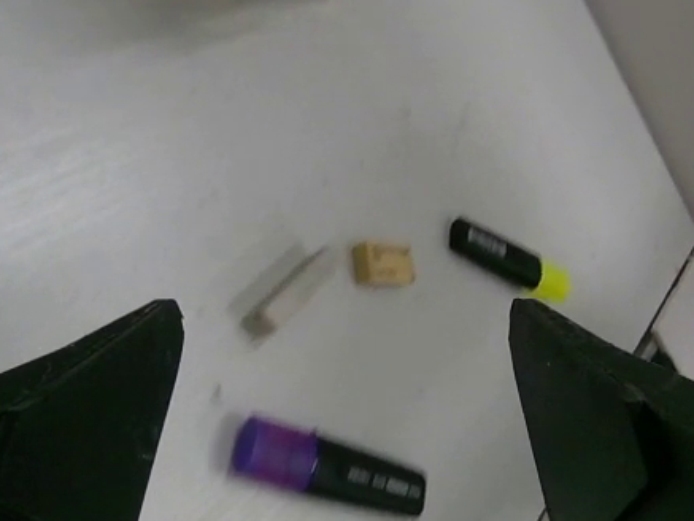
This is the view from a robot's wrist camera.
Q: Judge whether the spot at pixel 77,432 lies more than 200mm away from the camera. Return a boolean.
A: false
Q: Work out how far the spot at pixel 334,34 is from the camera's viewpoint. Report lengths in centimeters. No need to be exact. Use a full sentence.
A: The estimated depth of the spot at pixel 334,34 from the camera is 37cm.
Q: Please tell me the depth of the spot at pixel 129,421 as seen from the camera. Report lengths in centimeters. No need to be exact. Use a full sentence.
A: The distance between the lens and the spot at pixel 129,421 is 12cm.
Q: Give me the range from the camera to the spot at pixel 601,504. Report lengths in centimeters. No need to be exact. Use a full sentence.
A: In camera coordinates, the spot at pixel 601,504 has a depth of 9cm.
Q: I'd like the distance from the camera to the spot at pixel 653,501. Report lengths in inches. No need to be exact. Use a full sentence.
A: The camera is separated from the spot at pixel 653,501 by 3in.
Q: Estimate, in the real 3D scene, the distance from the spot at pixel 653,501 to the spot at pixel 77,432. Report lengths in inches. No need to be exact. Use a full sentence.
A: The distance from the spot at pixel 653,501 to the spot at pixel 77,432 is 3in.
